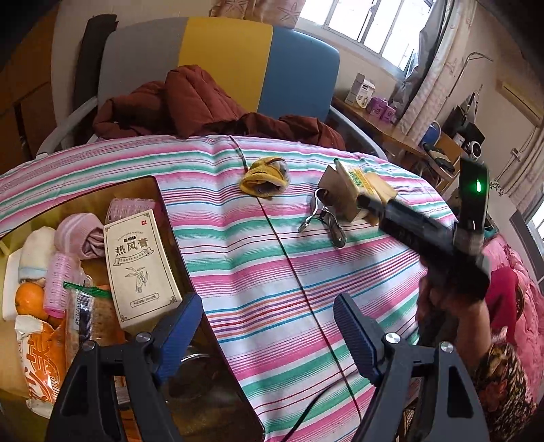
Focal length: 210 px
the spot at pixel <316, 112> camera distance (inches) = 34.7
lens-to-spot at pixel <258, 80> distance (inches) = 27.8
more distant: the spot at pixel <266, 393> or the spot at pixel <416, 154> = spot at pixel <416, 154>
